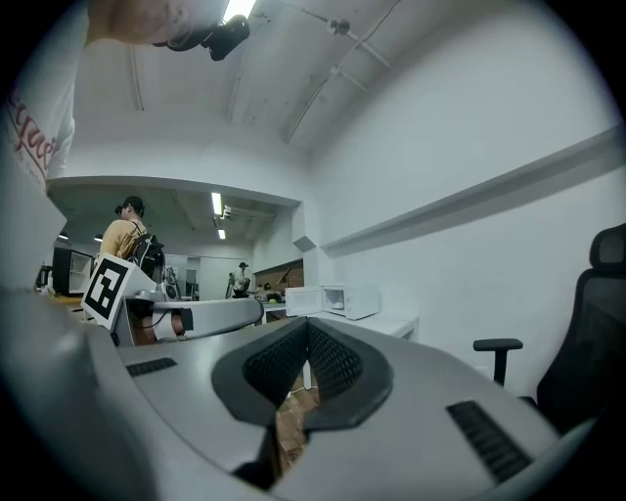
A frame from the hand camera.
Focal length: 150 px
**Question:** depth of the surface at (350, 288)
(Unit: metres) No need to be exact.
**Answer:** I'd say 1.1 metres.

**Question:** depth of the microwave seen at (351, 298)
(Unit: metres) No need to be exact.
**Answer:** I'd say 1.0 metres.

**Question:** depth of the surface at (399, 239)
(Unit: metres) No need to be exact.
**Answer:** I'd say 1.1 metres.

**Question:** depth of the surface at (355, 148)
(Unit: metres) No need to be exact.
**Answer:** I'd say 1.4 metres.

